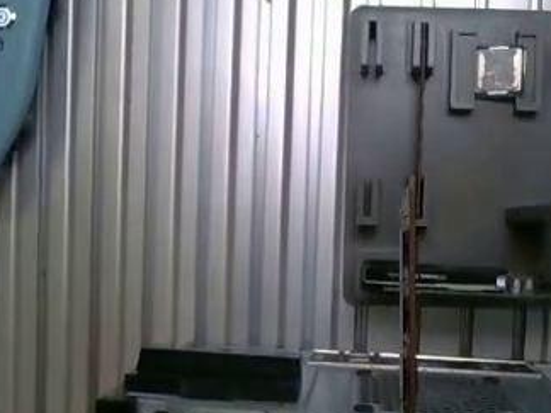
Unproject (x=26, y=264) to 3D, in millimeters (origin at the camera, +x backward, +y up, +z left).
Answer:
(-518, -44, 182)

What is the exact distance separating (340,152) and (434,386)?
0.186m

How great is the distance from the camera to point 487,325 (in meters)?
0.476

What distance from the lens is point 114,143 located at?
51.3 cm

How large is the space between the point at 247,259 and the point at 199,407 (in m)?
0.177

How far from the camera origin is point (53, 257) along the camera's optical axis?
1.690 feet

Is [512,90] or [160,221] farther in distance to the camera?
[160,221]

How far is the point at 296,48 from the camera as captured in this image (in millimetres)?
500

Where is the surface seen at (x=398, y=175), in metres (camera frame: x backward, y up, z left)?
(-0.479, 0.022, -0.089)

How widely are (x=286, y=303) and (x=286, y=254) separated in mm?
36

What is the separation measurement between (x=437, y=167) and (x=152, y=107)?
0.694 ft

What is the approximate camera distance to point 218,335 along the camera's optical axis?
0.497m

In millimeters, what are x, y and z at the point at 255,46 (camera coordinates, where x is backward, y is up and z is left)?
(-503, 115, 12)

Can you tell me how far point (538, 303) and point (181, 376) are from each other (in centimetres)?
26.9

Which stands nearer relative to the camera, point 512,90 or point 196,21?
point 512,90

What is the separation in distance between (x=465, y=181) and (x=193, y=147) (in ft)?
0.651

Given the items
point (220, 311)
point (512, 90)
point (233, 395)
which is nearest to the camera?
point (233, 395)

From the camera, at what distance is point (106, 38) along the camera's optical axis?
1.697 feet

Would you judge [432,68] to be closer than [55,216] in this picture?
Yes

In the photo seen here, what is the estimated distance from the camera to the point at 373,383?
1.285ft

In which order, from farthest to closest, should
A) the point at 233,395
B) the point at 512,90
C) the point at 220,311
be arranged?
the point at 220,311 → the point at 512,90 → the point at 233,395

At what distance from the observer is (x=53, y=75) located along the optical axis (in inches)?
20.49

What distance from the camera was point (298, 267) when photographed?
0.492 meters
